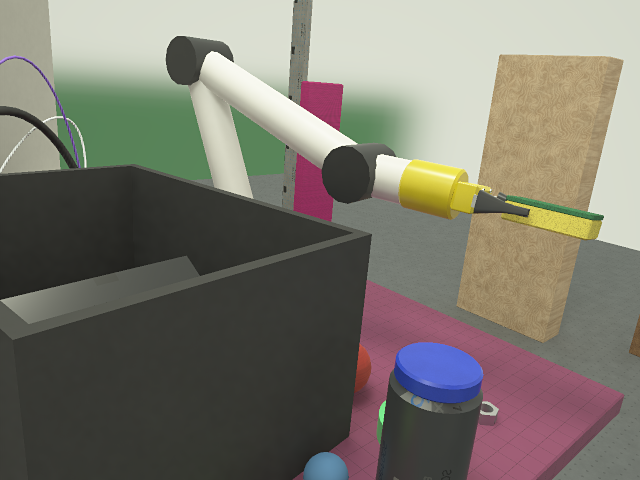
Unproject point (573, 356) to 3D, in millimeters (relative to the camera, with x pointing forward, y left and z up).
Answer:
(2320, -1149, -528)

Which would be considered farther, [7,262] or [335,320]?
[7,262]

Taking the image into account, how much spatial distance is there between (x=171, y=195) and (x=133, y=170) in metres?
0.089

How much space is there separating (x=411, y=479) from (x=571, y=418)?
30.6 cm

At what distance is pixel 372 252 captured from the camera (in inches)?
139.19

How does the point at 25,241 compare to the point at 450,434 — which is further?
the point at 25,241

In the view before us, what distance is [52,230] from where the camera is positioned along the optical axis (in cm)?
63.3

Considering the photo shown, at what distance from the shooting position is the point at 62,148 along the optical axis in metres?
0.751

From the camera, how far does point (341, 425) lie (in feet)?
1.684

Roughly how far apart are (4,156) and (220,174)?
4.077 meters

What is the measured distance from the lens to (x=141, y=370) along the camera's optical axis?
0.306 meters

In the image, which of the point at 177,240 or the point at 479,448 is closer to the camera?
the point at 479,448

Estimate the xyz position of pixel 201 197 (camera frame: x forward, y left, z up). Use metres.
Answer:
(0.603, 0.140, 0.050)

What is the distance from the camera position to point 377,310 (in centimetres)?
83.5

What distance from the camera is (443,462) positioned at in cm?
37.4

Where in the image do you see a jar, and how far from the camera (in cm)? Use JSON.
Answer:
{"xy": [430, 414], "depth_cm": 36.4}

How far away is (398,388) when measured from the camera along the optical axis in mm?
382

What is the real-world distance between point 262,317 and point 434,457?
0.162 m
